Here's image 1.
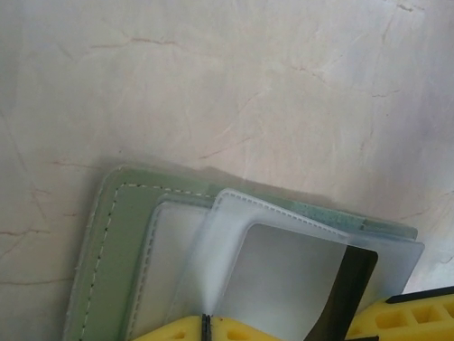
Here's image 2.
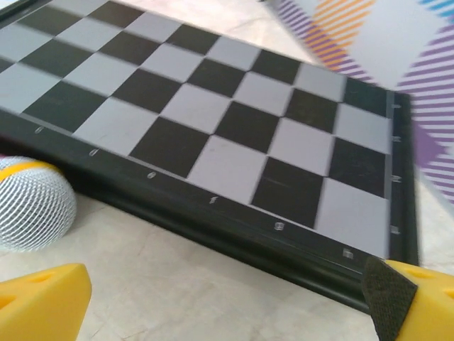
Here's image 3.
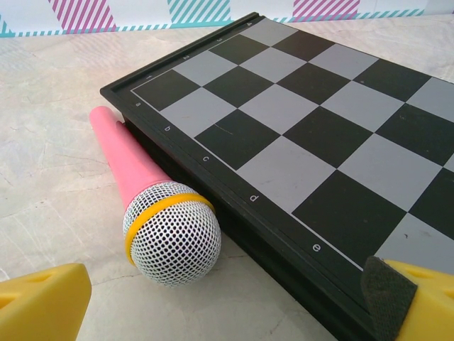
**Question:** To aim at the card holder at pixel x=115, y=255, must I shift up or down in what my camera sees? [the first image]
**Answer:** Up.

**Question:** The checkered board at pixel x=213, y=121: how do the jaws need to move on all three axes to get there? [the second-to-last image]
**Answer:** 1.0 cm left, 1.7 cm up, 12.4 cm forward.

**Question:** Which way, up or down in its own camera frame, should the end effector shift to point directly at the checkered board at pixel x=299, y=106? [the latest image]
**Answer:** Up.

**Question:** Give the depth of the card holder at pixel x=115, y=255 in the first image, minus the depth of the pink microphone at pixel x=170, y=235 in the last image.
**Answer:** -5.6 cm.

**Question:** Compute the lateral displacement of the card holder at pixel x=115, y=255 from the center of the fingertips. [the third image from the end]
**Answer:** 2.0 cm left.

